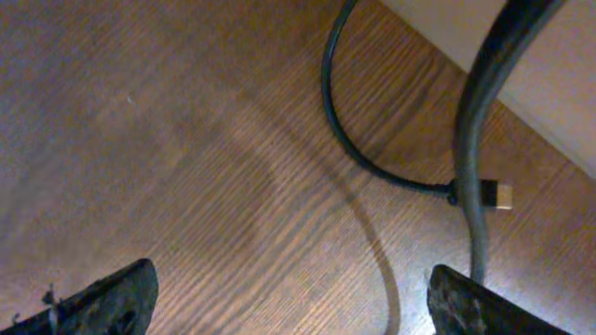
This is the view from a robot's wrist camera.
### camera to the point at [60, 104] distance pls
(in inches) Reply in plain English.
In this image, the depth of the point at [60, 104] is roughly 7.3 inches.

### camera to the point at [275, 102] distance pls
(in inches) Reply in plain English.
In this image, the depth of the point at [275, 102] is roughly 7.3 inches.

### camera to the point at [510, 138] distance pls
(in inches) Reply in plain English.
In this image, the depth of the point at [510, 138] is roughly 7.2 inches.

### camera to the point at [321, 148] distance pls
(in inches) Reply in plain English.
In this image, the depth of the point at [321, 148] is roughly 7.2 inches.

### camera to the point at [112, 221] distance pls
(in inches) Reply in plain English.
In this image, the depth of the point at [112, 221] is roughly 7.0 inches.

